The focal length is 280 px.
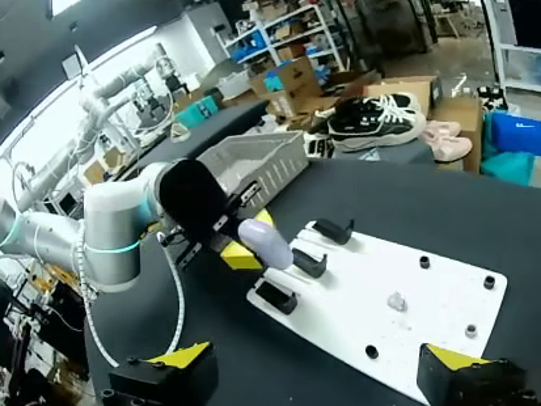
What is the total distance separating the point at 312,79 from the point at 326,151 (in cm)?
218.5

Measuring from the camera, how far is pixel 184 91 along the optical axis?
58.15 inches

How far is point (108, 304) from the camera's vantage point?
58.9 cm

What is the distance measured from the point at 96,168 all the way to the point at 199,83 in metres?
2.299

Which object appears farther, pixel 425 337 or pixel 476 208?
pixel 476 208

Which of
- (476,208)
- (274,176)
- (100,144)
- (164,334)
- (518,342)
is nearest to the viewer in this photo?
(518,342)

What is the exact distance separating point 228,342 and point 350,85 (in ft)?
8.698

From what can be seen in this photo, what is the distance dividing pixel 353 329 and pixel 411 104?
2.499 feet

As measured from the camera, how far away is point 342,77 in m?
2.984

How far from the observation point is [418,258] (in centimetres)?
28.5

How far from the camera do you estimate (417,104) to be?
0.764m

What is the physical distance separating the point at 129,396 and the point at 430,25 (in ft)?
18.014

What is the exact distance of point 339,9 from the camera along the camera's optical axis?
265.7 cm

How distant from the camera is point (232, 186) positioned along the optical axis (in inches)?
28.26

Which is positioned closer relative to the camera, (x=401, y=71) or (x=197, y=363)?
(x=197, y=363)

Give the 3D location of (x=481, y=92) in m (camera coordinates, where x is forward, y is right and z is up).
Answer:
(1.184, 1.176, 0.723)

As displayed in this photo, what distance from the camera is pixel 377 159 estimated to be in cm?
74.1

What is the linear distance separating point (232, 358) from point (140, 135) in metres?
3.680

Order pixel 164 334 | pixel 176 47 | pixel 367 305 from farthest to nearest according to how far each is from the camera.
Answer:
pixel 176 47 > pixel 164 334 > pixel 367 305

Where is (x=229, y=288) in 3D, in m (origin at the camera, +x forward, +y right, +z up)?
(0.414, -0.066, -0.131)

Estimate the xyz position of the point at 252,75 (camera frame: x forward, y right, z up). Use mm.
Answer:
(4251, -370, 2124)

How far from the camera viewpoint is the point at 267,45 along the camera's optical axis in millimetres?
3855
